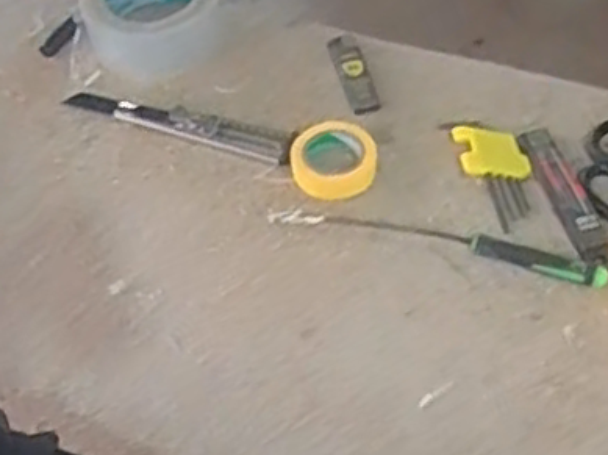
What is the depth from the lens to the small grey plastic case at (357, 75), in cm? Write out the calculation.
Edges: (339, 35), (369, 113)
Real span across the line of sight ≈ 6.6 cm
Span in pixels = √((369 − 339)² + (113 − 35)²) = 84 px
Focal length ≈ 1010 px
Distance from the camera = focal length × real span / span in pixels = 1010 × 6.6 / 84 = 79.4 cm
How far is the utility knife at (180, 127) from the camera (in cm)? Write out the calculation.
Edges: (66, 98), (289, 150)
Real span across the line of sight ≈ 17.7 cm
Span in pixels = √((289 − 66)² + (150 − 98)²) = 229 px
Distance from the camera = focal length × real span / span in pixels = 1010 × 17.7 / 229 = 78.1 cm
